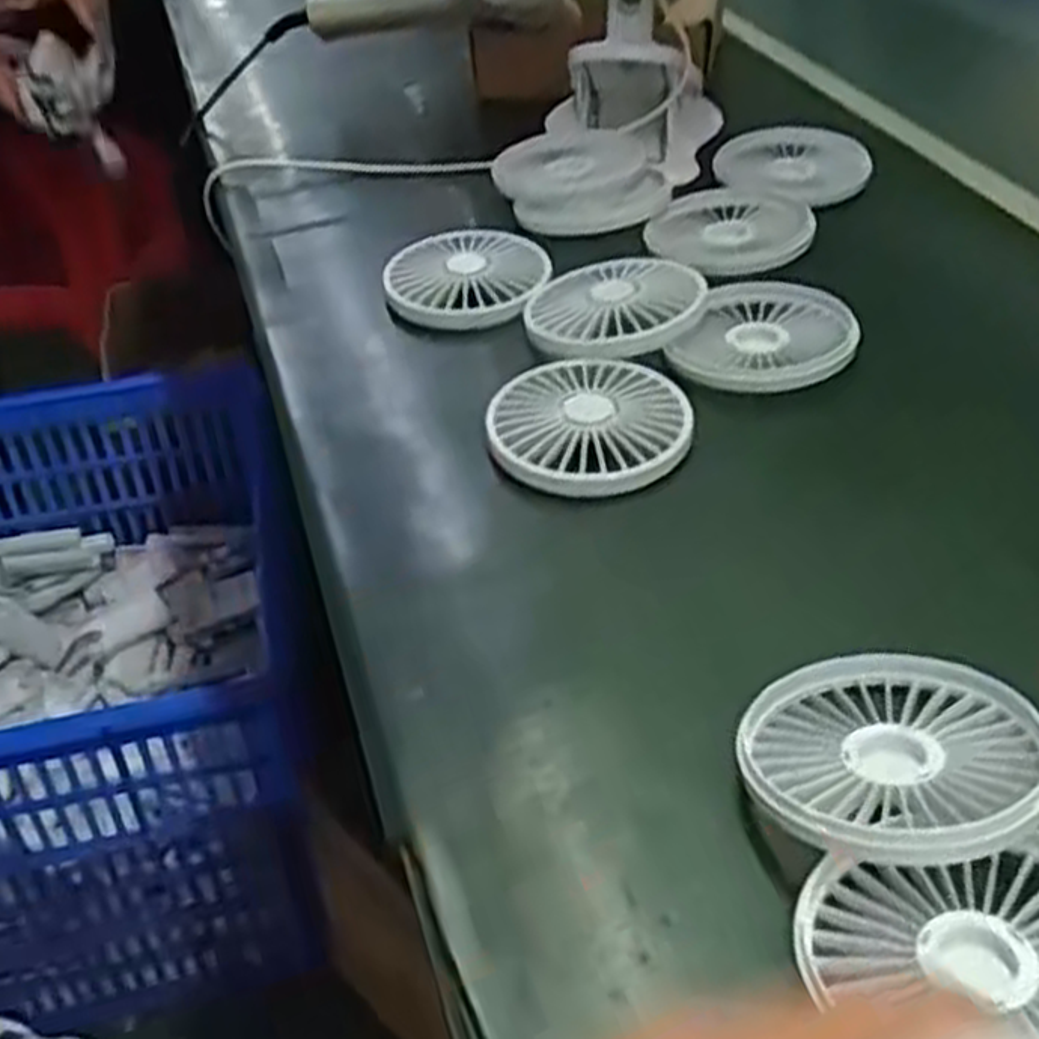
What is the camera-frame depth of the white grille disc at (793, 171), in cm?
71.6
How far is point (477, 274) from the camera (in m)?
0.621
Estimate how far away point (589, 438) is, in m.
0.507
